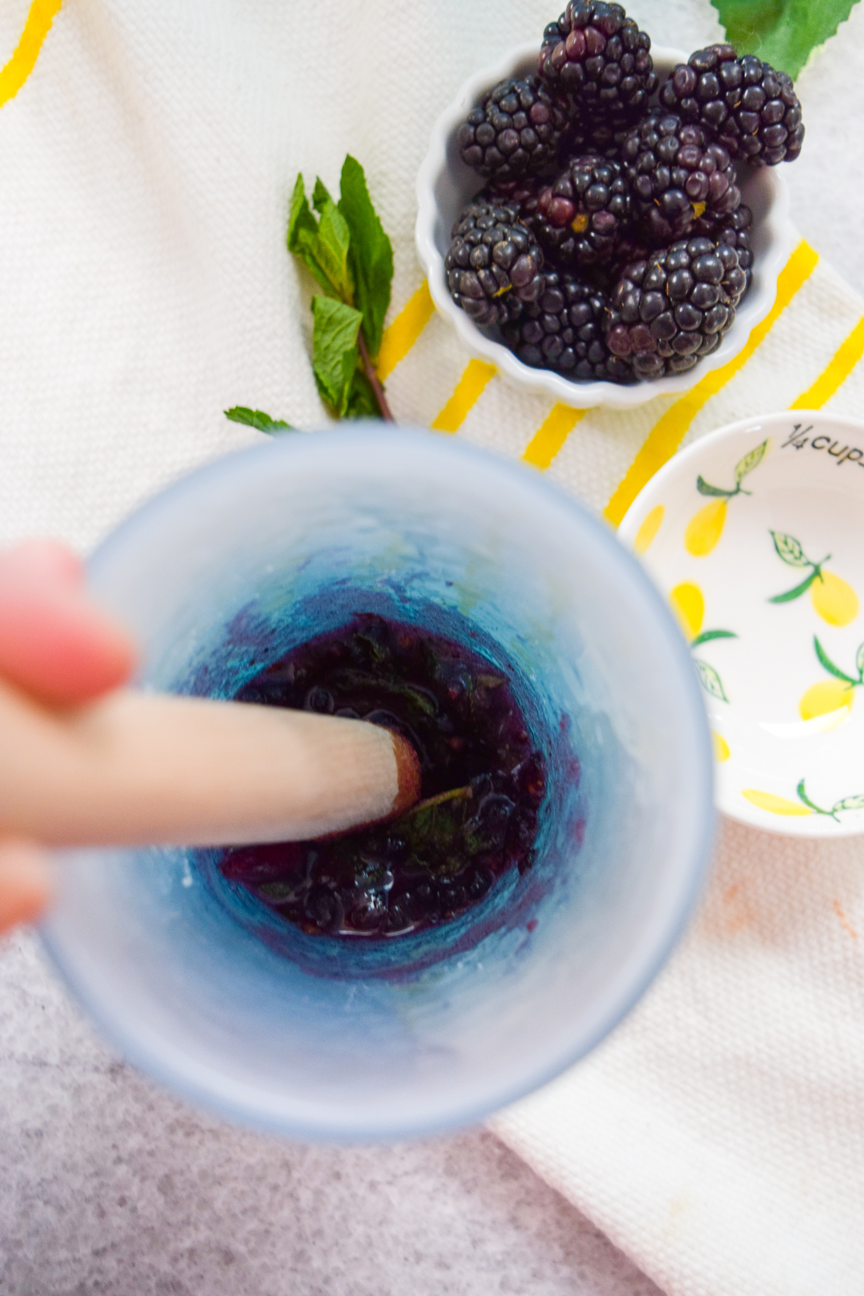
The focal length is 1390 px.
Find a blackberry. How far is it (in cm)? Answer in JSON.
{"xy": [675, 306], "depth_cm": 25.2}
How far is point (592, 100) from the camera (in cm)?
26.0
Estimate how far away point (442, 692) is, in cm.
22.9
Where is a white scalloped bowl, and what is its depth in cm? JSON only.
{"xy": [465, 184], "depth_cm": 27.5}
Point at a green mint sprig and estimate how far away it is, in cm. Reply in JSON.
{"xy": [342, 300], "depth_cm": 27.0}
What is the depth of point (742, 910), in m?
0.275
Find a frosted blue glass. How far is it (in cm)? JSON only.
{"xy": [464, 969], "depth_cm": 20.1}
